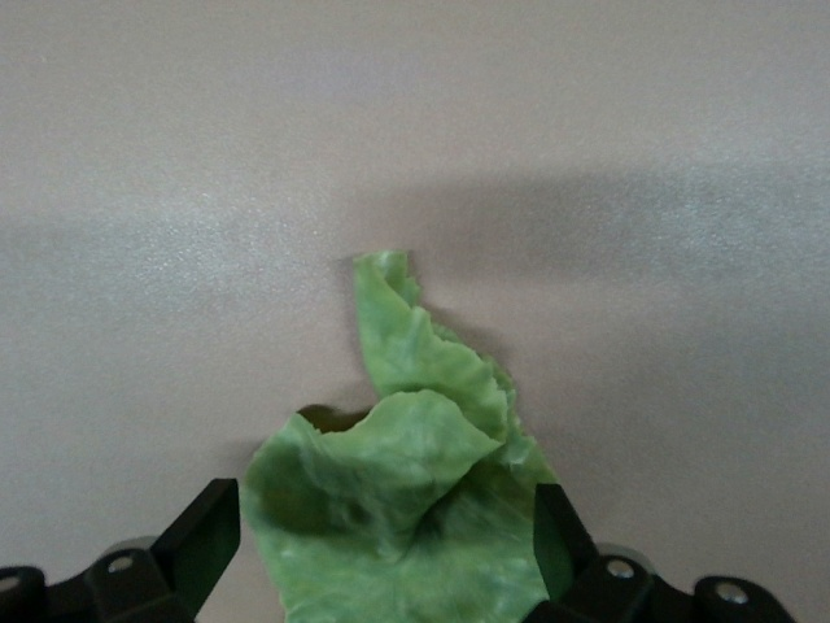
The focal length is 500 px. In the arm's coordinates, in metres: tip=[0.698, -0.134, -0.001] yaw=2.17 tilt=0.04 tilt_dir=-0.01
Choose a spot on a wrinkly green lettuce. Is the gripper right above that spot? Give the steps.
Wrinkly green lettuce: at (396, 518)
Where the gripper would land: (387, 507)
Error right in the picture ≈ 0.004 m
Error up in the picture ≈ 0.002 m
Picture right, in the arm's axes = (cos(yaw), sin(yaw)) = (cos(2.17), sin(2.17)) = (-0.564, 0.826)
Picture up, in the arm's axes = (-sin(yaw), cos(yaw)) = (-0.826, -0.564)
Move = error right × picture right + error up × picture up = 0.004 × (-0.564, 0.826) + 0.002 × (-0.826, -0.564) = (-0.004, 0.002) m
Goal = tip + move = (0.698, -0.134) + (-0.004, 0.002) = (0.694, -0.132) m
Distance to move = √((-0.004)² + 0.002²) = 0.004 m
Lined up (within 0.02 m)? 0.004 < 0.02, so yes
